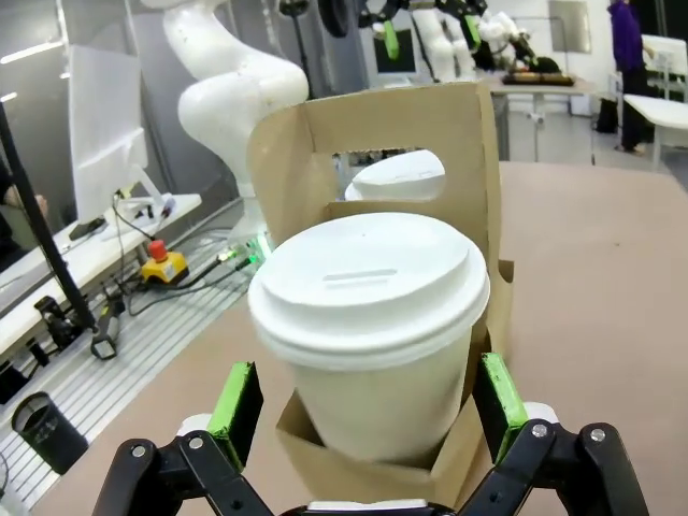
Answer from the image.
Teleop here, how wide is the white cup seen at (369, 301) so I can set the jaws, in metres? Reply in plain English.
Looks like 0.080 m.
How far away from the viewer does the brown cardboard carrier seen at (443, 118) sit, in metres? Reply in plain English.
Roughly 0.146 m.
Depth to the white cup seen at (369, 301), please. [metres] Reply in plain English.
Close to 0.109 m.
